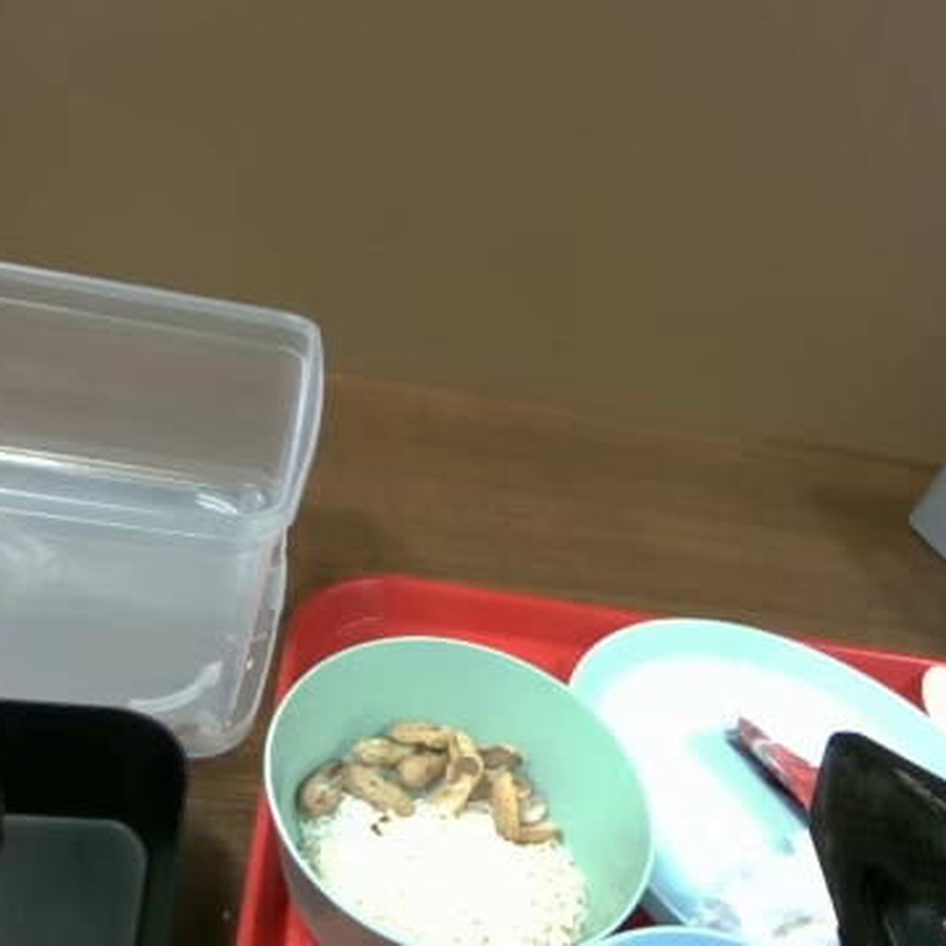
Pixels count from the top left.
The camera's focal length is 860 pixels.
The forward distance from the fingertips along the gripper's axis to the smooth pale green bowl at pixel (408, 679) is 173 millimeters.
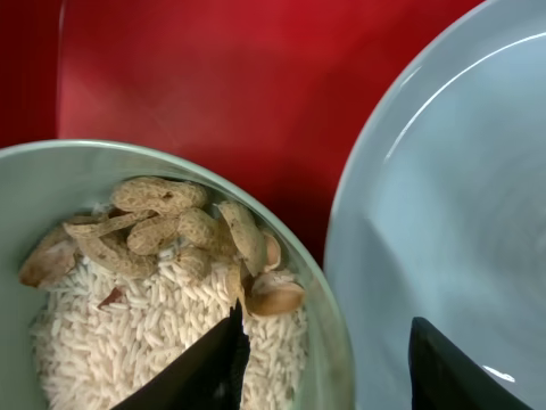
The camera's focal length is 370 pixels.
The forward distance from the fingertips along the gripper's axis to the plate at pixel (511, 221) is 43 millimeters.
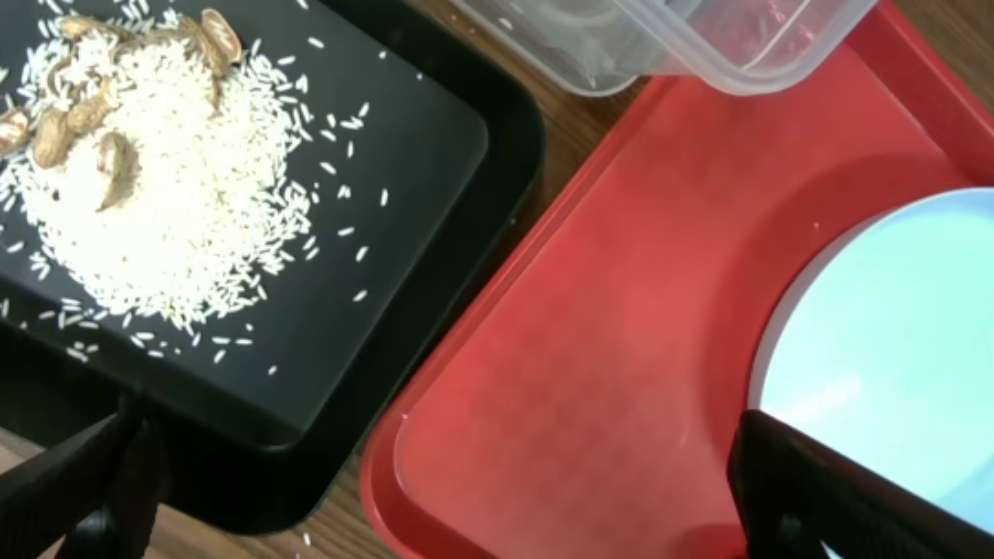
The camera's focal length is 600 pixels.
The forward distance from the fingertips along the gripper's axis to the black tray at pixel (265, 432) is 112 millimeters.
